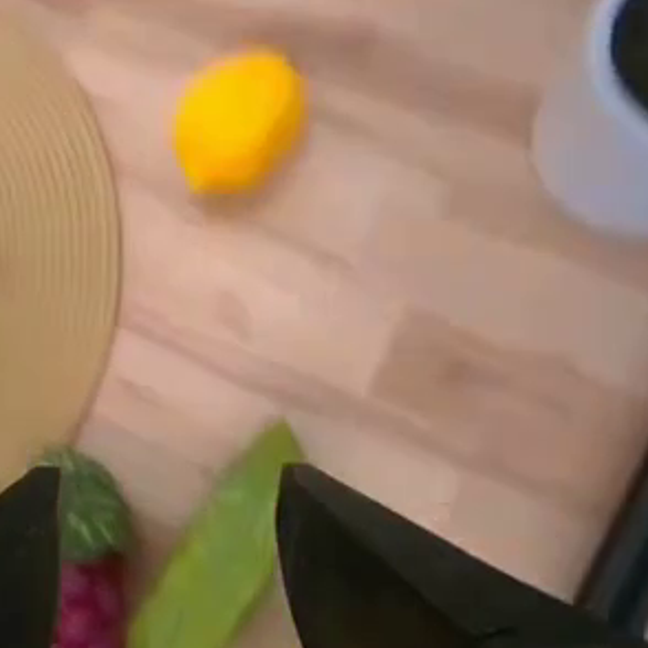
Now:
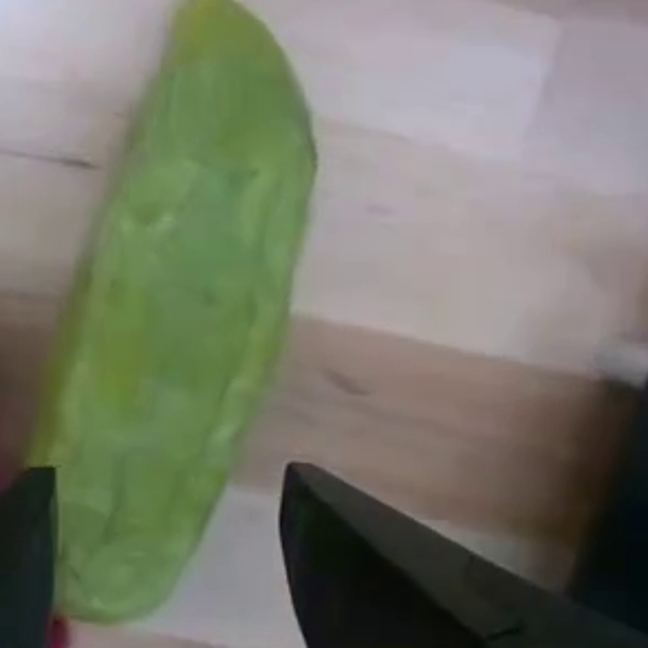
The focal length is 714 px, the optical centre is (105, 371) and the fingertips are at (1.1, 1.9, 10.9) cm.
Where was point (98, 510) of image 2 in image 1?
[168, 630]
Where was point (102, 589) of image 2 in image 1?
out of view
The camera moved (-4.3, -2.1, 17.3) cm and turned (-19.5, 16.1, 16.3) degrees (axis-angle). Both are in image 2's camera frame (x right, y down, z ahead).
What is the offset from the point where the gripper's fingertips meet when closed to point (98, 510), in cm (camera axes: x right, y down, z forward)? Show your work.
Same point in image 1: (168, 630)
Lens distortion: small
With the camera's turn undone = (168, 630) rotated by (19.5, -16.1, -16.3) degrees = (2, 380)
Parallax in y = 380 − 510 = -130 px
Pixels from centre = 380 − 371 = 9 px
Depth = (focal length × move down − pixels from centre × move ahead) ÷ parallax = (714 × (-2.1) − 9 × 17.3) ÷ (-130) = (-1499.4 − 155.7) ÷ (-130) = -1655.1 ÷ (-130) = 12.7 cm
Right of the camera = (x − centre x) × depth ÷ focal length = (98 − 105) × 12.7 ÷ 714 = -0.1 cm
Down from the camera = (y − centre y) × depth ÷ focal length = (510 − 371) × 12.7 ÷ 714 = 2.5 cm
From the fingertips = (right, down, depth) − fingertips = (-0.1, 2.5, 12.7) − (1.1, 1.9, 10.9) = (-1.2, 0.6, 1.8) cm
Between the fingers? no
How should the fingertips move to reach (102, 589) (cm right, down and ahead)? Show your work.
Same point in image 1: out of view, so can't triangulate
Estimated depth ≈ 14.1 cm
Right of the camera = (x − centre x) × depth ÷ focal length = (102 − 105) × 14.1 ÷ 714 = -0.1 cm
Down from the camera = (y − centre y) × depth ÷ focal length = (589 − 371) × 14.1 ÷ 714 = 4.3 cm
From the fingertips = (right, down, depth) − fingertips = (-0.1, 4.3, 14.1) − (1.1, 1.9, 10.9) = (-1.2, 2.4, 3.2) cm
Between the fingers? no
